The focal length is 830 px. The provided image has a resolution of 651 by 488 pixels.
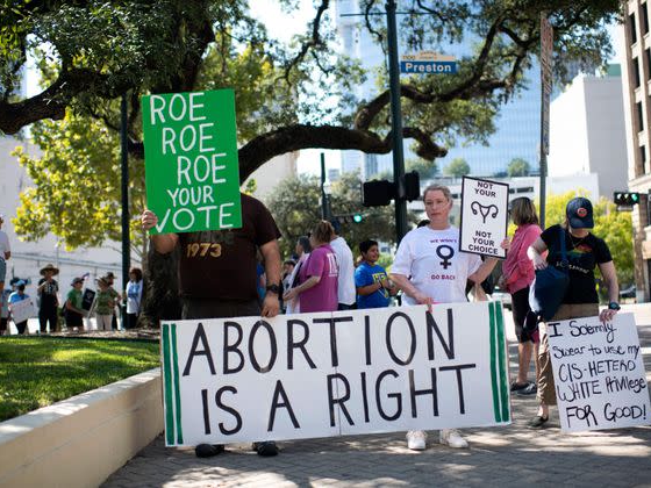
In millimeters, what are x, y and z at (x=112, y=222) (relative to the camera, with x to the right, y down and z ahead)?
(-9183, -926, 35938)

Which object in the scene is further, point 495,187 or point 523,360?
point 523,360

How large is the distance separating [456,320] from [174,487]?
228 cm

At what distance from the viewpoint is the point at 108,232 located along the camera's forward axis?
123 feet

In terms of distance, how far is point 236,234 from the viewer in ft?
20.3

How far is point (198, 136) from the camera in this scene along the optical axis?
6.16m

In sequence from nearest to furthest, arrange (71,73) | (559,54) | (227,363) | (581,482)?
(581,482)
(227,363)
(71,73)
(559,54)

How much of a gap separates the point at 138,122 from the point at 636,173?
127 feet

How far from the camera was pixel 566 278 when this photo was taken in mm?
6215

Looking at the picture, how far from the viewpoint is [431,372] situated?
233 inches

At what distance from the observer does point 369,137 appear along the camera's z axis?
685 inches

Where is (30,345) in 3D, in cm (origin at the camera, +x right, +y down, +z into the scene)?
(-325, 112, 920)

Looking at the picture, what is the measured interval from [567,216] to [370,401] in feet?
6.93

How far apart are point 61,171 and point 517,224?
28907 mm

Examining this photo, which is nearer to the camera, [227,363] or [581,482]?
[581,482]

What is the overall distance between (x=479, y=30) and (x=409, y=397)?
48.8ft

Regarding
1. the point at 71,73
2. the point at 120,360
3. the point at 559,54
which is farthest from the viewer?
the point at 559,54

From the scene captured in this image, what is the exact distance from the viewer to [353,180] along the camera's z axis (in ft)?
189

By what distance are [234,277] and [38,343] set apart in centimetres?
435

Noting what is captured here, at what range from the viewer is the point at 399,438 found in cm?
639

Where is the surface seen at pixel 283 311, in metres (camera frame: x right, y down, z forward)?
(-0.80, 1.29, 15.80)

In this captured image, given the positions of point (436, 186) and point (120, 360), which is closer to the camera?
point (436, 186)

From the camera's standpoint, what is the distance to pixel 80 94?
10500 mm
